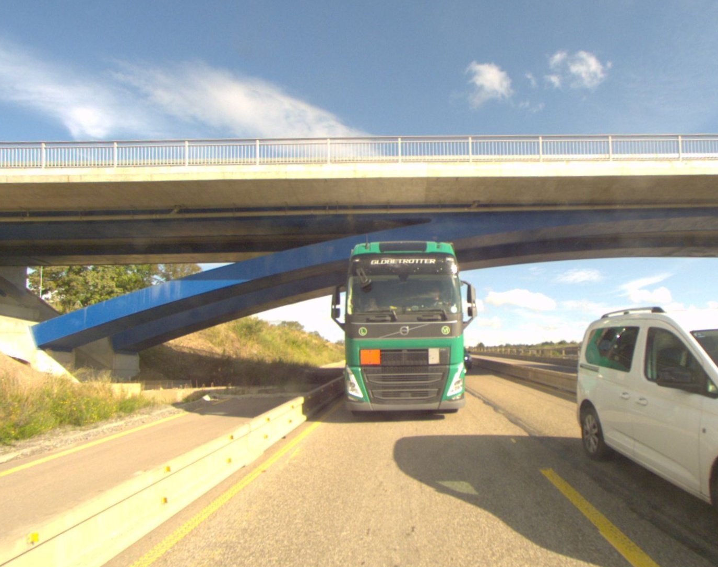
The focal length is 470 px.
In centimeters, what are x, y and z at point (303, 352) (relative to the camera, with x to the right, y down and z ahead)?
(-504, 686, 4620)

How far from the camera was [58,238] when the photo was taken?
22.2 metres

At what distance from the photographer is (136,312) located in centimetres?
2011

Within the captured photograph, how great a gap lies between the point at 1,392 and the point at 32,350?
33.6 feet

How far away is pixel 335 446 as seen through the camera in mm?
7716

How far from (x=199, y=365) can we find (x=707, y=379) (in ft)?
99.8

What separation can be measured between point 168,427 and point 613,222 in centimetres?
1727

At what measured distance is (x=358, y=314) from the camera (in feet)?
34.6

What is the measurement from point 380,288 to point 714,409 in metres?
7.46

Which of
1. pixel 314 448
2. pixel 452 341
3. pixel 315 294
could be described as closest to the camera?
pixel 314 448

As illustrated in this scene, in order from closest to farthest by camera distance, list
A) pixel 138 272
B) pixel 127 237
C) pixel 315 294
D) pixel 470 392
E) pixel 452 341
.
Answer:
pixel 452 341 → pixel 470 392 → pixel 127 237 → pixel 315 294 → pixel 138 272

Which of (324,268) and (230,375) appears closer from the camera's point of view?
(324,268)

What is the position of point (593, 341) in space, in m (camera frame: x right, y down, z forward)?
(3.01, 0.74, 5.74)

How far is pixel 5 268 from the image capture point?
2899 cm

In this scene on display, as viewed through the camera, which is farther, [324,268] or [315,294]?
[315,294]

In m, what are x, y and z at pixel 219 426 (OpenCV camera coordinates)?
(-2.93, 3.10, 10.21)

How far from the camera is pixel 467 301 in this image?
10066mm

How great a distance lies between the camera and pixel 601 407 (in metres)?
5.07

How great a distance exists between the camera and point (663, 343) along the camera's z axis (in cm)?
472

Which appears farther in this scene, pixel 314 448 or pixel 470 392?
pixel 470 392

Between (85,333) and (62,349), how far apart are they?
2077 millimetres

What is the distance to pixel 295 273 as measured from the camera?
64.7ft

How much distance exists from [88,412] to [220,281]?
9.45 metres
